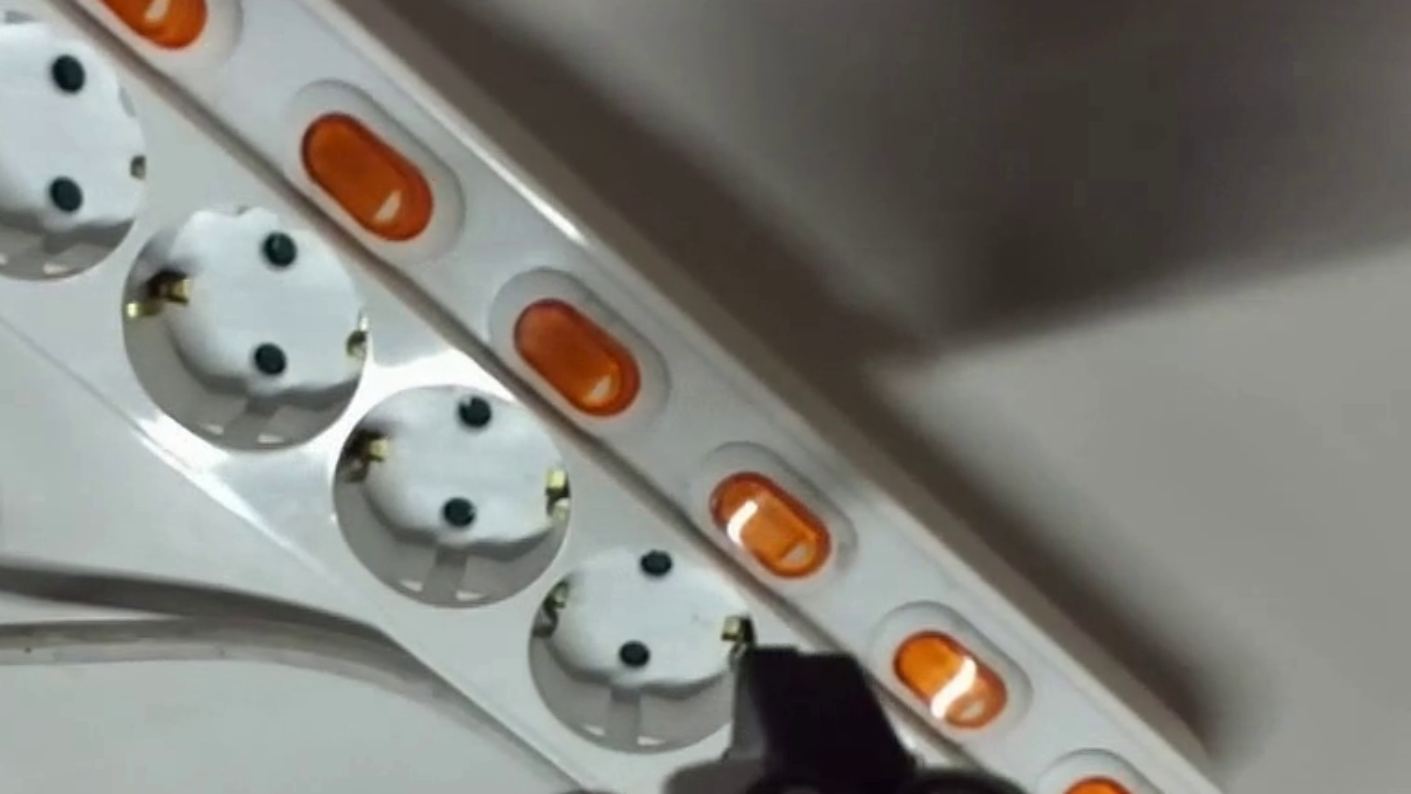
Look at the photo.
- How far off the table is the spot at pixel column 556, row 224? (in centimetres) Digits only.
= 3.4
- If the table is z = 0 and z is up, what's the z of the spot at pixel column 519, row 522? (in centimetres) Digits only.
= 2.3
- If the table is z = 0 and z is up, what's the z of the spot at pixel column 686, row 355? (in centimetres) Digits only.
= 3.4
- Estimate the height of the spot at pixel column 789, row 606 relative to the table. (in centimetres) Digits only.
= 3.5
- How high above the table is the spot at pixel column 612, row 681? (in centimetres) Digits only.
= 2.4
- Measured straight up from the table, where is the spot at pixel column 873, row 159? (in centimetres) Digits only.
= 0.0
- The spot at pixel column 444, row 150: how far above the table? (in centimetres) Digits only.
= 3.4
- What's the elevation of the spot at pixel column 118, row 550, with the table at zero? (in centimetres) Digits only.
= 0.0
